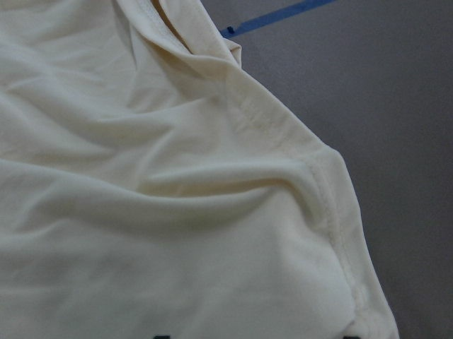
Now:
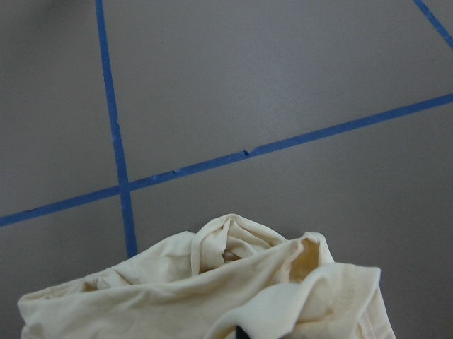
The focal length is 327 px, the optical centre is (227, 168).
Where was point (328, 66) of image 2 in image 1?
out of view
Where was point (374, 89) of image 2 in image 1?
out of view
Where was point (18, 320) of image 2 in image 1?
out of view
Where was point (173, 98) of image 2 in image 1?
out of view
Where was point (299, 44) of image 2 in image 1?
out of view
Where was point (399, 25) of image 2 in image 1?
out of view
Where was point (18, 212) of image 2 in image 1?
out of view
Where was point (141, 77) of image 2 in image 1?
out of view
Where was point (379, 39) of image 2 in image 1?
out of view
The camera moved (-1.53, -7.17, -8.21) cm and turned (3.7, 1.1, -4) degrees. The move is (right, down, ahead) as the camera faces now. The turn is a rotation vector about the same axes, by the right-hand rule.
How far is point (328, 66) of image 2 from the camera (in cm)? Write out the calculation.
Same point in image 1: out of view, so can't triangulate
Depth by eye ≈ 37.6 cm
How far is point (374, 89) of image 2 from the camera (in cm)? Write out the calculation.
Same point in image 1: out of view, so can't triangulate
Depth by eye ≈ 35.6 cm
